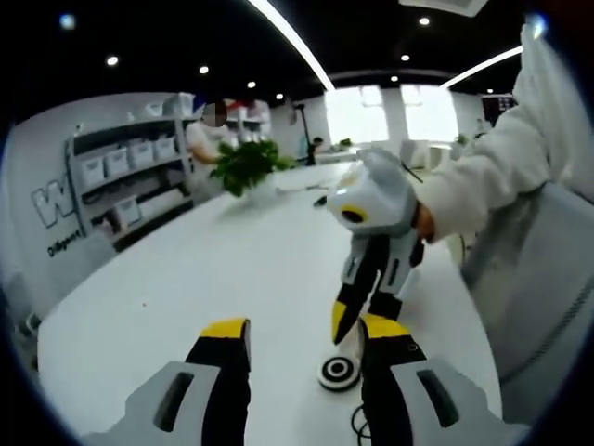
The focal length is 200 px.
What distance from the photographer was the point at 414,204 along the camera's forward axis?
0.170 metres

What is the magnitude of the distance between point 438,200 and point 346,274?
138 mm

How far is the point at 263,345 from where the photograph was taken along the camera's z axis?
0.214 m

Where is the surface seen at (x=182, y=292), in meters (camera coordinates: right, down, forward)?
(-0.243, 0.130, 0.337)

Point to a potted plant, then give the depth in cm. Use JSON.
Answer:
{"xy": [246, 163], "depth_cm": 72.3}

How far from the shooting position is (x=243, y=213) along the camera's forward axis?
77.8 centimetres

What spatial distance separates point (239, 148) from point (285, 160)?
0.650 ft

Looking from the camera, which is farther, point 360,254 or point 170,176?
point 170,176

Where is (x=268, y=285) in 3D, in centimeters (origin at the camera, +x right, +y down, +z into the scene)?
(-5.6, 9.9, 32.8)

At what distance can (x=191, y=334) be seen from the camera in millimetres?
234

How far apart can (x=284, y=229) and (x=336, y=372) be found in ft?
1.413

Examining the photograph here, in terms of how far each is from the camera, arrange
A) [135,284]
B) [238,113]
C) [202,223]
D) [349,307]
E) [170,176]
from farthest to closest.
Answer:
[238,113] > [170,176] > [202,223] > [135,284] > [349,307]

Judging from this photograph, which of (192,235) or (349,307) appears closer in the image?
(349,307)

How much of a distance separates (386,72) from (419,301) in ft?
16.716

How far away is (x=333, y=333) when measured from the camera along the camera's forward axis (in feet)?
0.626

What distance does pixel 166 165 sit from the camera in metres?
2.168

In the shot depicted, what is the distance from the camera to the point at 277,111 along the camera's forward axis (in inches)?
185.26

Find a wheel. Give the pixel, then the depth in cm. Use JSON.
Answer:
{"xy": [340, 372], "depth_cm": 15.0}

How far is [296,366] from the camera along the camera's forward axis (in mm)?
180
